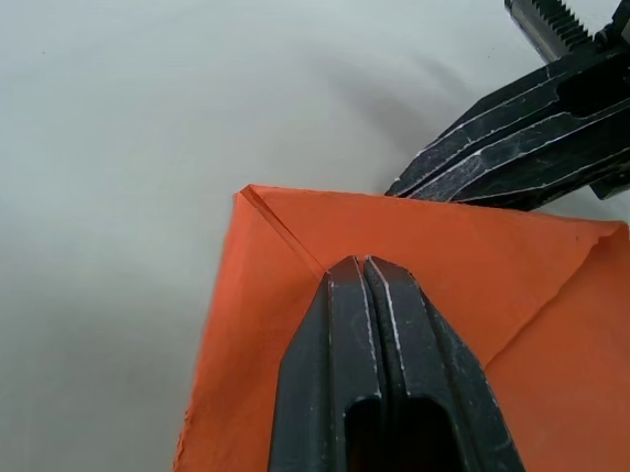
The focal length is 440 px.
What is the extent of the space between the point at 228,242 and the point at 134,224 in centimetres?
2.2

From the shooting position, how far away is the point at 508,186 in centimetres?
10.3

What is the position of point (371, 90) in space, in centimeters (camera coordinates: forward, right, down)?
(15.5, 2.0, -5.2)

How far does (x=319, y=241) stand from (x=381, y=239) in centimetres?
1.5

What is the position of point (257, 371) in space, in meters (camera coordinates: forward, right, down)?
(0.085, -0.011, 0.027)

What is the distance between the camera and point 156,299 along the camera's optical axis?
0.092 metres

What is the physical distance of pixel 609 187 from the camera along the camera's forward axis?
0.126 m

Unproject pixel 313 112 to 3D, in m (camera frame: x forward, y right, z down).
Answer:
(0.141, 0.000, -0.040)

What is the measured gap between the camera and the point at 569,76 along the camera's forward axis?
0.107 metres

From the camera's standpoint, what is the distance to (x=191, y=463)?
75 mm

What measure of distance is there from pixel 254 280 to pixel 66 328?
0.038m

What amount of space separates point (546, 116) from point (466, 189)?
27 millimetres

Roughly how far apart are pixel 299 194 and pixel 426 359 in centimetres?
6.0

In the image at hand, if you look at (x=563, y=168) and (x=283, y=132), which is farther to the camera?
(x=283, y=132)

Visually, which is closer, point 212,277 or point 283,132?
point 212,277

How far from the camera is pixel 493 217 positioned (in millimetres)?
109

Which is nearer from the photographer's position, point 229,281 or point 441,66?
point 229,281

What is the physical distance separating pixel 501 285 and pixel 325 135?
69 mm

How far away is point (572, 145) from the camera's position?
3.98 inches

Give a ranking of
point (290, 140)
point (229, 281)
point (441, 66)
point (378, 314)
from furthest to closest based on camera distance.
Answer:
point (441, 66) > point (290, 140) > point (229, 281) > point (378, 314)

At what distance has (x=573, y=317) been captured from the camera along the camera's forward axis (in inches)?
4.08

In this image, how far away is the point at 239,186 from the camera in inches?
4.61

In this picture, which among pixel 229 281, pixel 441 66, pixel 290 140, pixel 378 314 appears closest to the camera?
pixel 378 314
